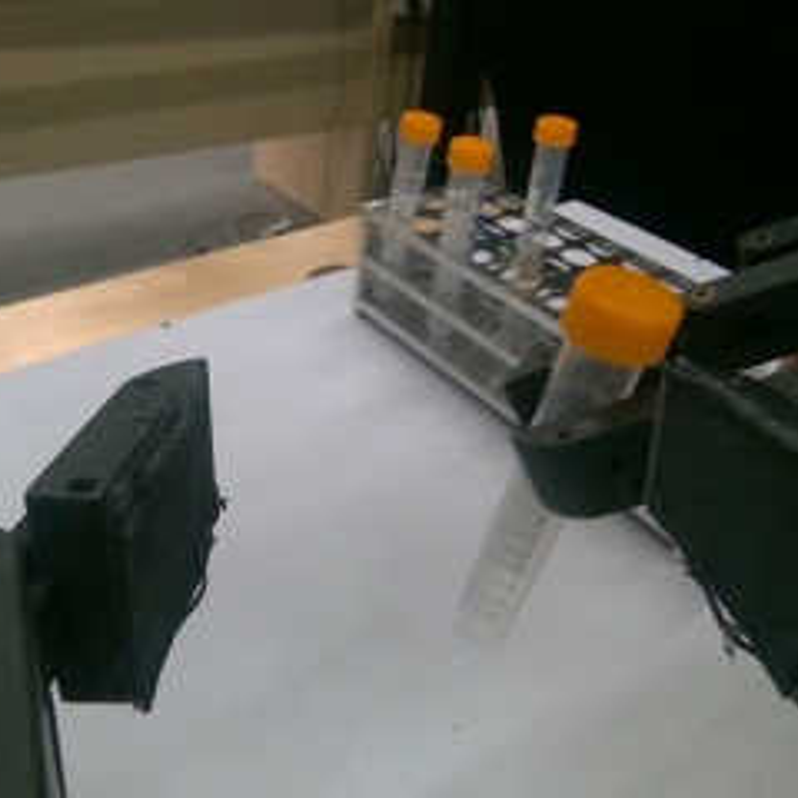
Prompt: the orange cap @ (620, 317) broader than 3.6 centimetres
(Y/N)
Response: N.

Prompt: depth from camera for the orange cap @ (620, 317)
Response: 13.2 centimetres.

